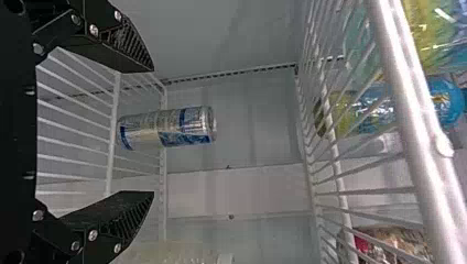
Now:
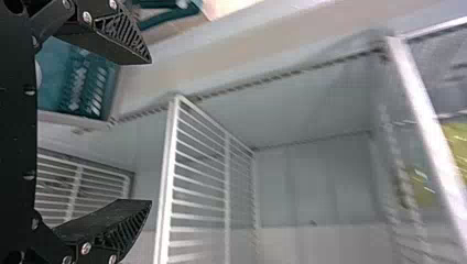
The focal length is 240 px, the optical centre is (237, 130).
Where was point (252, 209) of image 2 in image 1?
[158, 153]
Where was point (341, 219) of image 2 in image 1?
[258, 162]
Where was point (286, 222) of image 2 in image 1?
[198, 168]
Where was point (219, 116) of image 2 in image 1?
hidden
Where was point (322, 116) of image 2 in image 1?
[243, 32]
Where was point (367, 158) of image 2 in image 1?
[290, 98]
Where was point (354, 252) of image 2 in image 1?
[267, 195]
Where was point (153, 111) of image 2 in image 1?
out of view
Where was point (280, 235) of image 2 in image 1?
[189, 182]
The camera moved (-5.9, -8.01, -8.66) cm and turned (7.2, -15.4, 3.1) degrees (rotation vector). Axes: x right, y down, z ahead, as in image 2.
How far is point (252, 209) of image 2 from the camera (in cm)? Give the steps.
In image 1: (158, 153)
Lens distortion: small
Without the rotation = (158, 153) rotated by (-7.2, 15.4, -3.1) degrees = (226, 185)
Parallax in x = 226 - 252 = -26 px
Pixels from centre = 226 - 237 = -11 px
Depth = (focal length × move right - pixels from centre × move ahead) / parallax = (240 × (-5.9) - (-11) × (-8.66)) / (-26) = (-1416 - 95.26) / (-26) = -1511.26 / (-26) = 58.1 cm
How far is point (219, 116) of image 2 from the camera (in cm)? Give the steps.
In image 1: hidden, so can't triangulate
Depth ≈ 44.5 cm
